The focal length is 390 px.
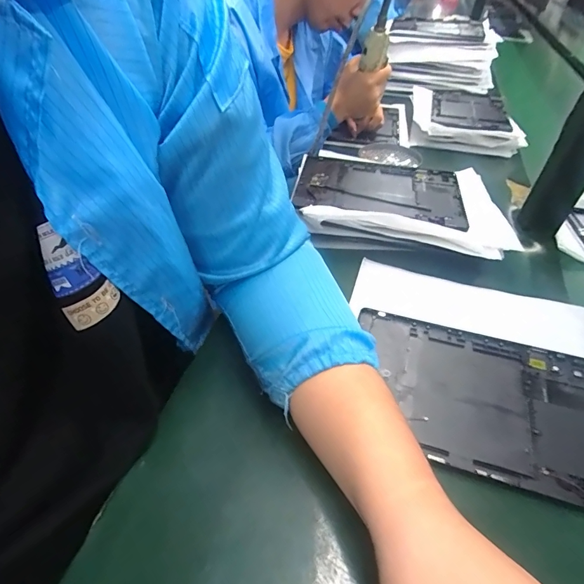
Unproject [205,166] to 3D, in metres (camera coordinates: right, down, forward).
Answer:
(-0.063, -0.092, 0.285)

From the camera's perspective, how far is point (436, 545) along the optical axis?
0.690 feet

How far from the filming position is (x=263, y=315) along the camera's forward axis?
356 mm

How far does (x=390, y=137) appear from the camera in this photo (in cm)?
82.2

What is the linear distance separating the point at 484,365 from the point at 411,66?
926mm

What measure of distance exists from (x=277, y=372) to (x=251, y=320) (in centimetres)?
6.0

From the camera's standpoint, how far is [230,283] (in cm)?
38.1

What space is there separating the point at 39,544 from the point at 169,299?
0.205 metres

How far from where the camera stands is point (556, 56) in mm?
1838

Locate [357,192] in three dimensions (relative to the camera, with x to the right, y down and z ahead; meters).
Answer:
(0.097, -0.147, 0.575)

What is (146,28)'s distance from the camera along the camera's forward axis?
0.717 feet

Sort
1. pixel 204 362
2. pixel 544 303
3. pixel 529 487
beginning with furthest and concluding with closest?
pixel 544 303 > pixel 204 362 > pixel 529 487

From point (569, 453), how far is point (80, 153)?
0.417 metres

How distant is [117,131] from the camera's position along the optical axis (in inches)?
8.44

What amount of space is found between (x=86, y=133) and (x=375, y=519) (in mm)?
269

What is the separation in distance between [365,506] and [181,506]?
0.144 meters

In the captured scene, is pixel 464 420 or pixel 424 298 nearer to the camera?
pixel 464 420

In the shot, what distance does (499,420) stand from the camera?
0.351m

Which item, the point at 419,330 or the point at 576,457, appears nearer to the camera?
the point at 576,457

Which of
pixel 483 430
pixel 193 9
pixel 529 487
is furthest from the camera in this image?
pixel 483 430

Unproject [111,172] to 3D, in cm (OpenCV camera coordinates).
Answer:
(-10.0, -6.6, 21.6)

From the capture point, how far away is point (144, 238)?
0.255 m

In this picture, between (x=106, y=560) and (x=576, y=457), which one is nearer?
(x=106, y=560)
